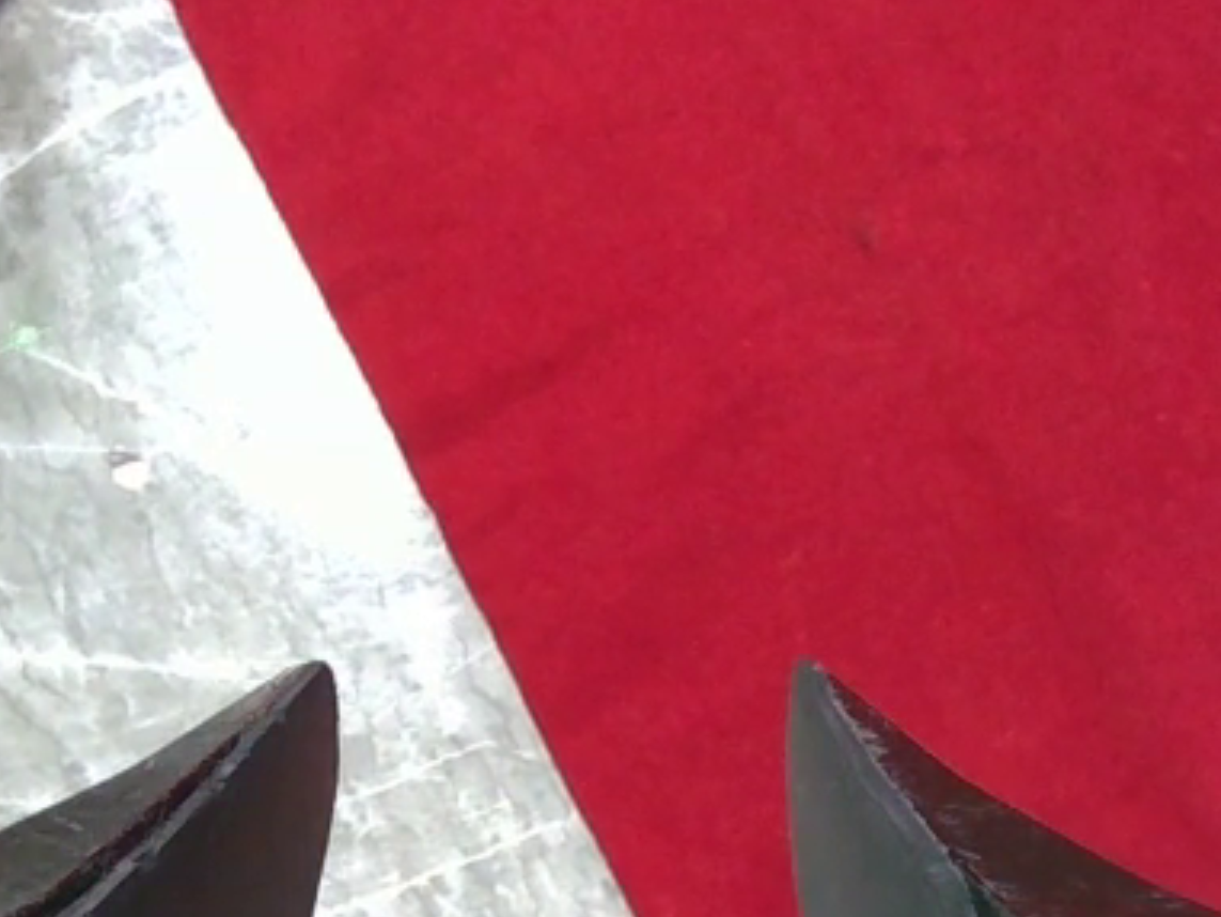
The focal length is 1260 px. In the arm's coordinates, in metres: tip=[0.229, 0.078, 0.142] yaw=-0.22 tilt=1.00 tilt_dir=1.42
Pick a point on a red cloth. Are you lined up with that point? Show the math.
Red cloth: at (969, 245)
Where the gripper would land, going straight down: (655, 697)
Gap right in the picture ≈ 0.072 m
Gap up in the picture ≈ 0.100 m
Picture right, in the arm's axes = (cos(yaw), sin(yaw)) = (cos(-0.22), sin(-0.22)) = (0.976, -0.218)
Picture up, in the arm's axes = (-sin(yaw), cos(yaw)) = (0.218, 0.976)
Move = gap right × picture right + gap up × picture up = 0.072 × (0.976, -0.218) + 0.100 × (0.218, 0.976) = (0.092, 0.082) m
New position = tip + move = (0.229, 0.078) + (0.092, 0.082) = (0.321, 0.160) m
Distance to move = √(0.092² + 0.082²) = 0.123 m
Lined up (within 0.02 m)? 0.123 ≥ 0.02, so no
